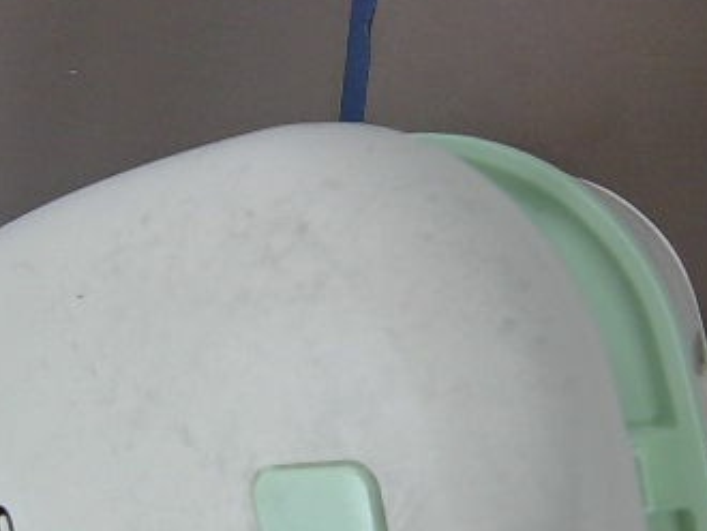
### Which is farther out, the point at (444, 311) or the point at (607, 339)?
point at (607, 339)

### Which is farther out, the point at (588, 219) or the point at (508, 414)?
point at (588, 219)

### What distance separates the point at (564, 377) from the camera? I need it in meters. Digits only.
0.172

